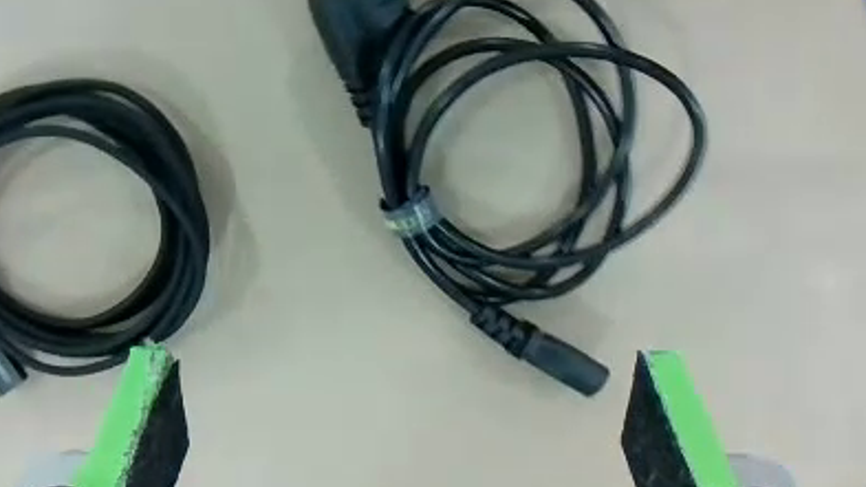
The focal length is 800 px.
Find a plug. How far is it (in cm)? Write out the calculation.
Location: (360, 3)
Edge pixels: (309, 8), (389, 45)
Apparent size = √((389 - 309)² + (45 - 8)²) = 88 px
Actual size ≈ 3.3 cm
Distance from the camera = focal length · actual size / apparent size = 800 · 3.3 / 88 = 30.0 cm
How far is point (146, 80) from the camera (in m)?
0.313
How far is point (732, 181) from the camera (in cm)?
33.9
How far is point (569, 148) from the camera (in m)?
0.331
